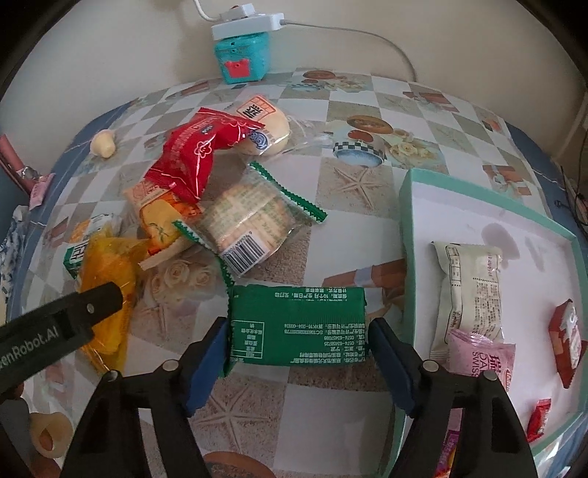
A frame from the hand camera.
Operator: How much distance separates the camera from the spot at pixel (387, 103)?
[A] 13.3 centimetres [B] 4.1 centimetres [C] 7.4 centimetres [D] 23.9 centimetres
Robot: D
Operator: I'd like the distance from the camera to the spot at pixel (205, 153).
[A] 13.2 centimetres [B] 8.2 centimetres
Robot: A
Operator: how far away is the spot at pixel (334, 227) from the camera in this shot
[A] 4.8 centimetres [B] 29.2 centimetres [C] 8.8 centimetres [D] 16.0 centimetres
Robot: D
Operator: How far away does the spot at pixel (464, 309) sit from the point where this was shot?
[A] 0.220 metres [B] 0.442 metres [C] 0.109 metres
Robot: C
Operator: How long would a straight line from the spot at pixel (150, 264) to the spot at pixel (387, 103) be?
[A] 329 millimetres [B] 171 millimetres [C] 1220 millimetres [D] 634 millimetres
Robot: A
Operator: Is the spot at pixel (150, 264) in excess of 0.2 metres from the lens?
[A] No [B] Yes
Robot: A
